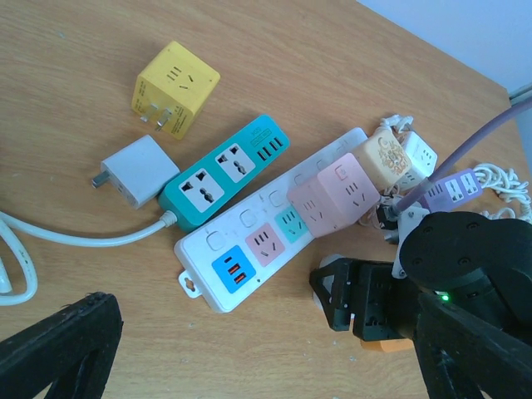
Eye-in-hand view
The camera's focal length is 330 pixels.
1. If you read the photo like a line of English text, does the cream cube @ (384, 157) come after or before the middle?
after
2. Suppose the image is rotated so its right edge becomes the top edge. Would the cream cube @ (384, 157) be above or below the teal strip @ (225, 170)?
above
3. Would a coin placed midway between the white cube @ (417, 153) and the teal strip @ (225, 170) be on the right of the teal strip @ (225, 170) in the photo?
yes
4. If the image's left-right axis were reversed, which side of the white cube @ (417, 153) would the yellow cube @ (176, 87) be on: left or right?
right
